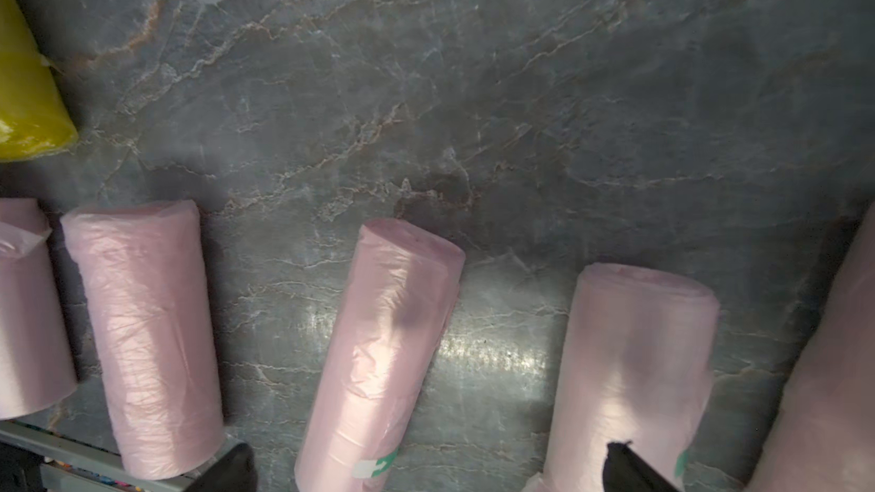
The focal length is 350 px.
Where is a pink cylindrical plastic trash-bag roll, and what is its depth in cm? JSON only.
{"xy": [400, 295], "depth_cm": 14.1}
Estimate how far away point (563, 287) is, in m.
0.165
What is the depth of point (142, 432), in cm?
18.1
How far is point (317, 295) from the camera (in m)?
0.195
